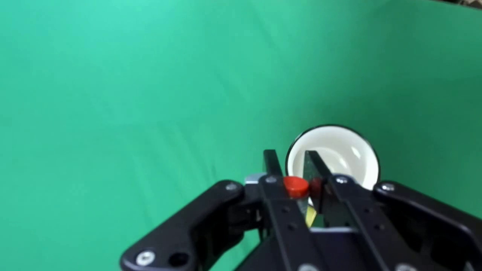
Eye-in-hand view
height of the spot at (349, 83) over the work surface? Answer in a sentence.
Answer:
It's 0.0 centimeters up.
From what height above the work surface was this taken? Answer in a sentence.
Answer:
It's 38.1 centimeters up.
